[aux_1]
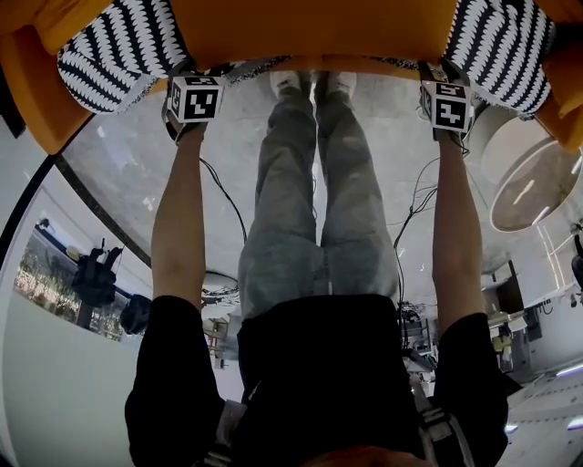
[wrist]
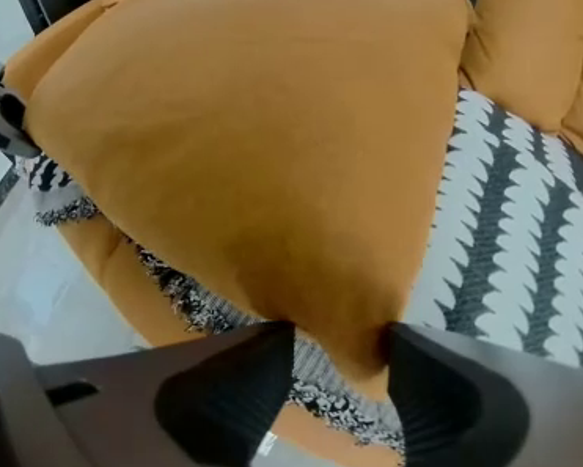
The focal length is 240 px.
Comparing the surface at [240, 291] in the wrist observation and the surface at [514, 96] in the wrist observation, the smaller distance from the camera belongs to the surface at [240, 291] in the wrist observation.
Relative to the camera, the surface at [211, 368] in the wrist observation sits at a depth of 5.6 centimetres.
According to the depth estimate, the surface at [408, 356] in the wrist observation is 7.1 centimetres from the camera.
